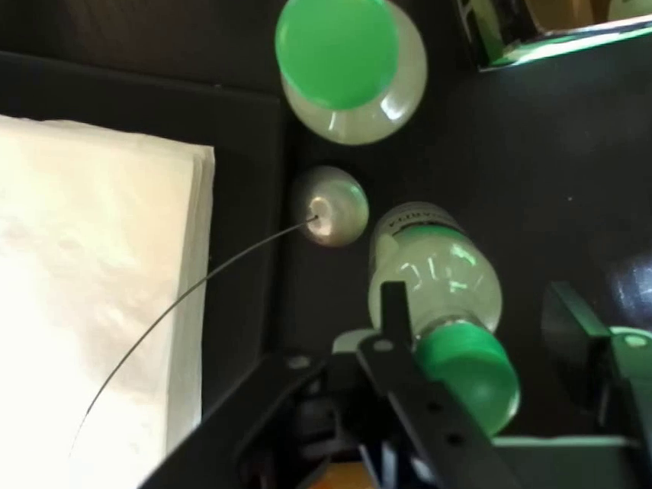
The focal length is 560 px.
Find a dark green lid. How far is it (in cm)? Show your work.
Position in the image: (335, 27)
Edge pixels: (275, 43), (397, 43)
Size in pixels = 397 - 275 = 122 px
Actual size ~ 2.5 cm
Distance from the camera = focal length * actual size / size in pixels = 560 * 2.5 / 122 = 11.5 cm
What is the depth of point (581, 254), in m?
0.293
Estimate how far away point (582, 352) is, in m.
0.144
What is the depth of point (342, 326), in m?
0.305
